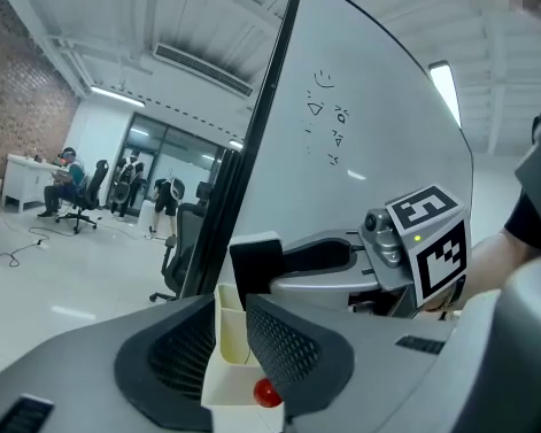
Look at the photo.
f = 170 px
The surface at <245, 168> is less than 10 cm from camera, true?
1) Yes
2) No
2) No
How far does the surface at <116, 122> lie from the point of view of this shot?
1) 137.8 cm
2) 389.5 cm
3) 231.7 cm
3) 231.7 cm
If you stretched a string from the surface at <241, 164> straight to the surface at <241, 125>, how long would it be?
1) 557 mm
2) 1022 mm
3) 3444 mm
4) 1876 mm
3) 3444 mm
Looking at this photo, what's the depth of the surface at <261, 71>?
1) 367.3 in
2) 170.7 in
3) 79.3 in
3) 79.3 in
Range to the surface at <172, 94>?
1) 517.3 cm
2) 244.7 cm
2) 244.7 cm
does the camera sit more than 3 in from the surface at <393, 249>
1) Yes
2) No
1) Yes
